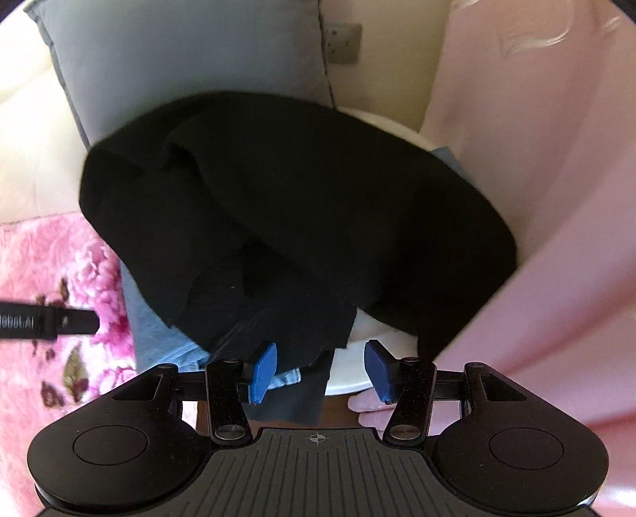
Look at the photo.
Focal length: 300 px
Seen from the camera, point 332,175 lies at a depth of 30.5 cm.
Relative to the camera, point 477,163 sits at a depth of 28.9 cm.
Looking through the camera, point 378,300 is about 32.0 cm away.
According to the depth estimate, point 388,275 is 30.7 cm from the camera.
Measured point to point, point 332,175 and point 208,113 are 16.6 cm apart.
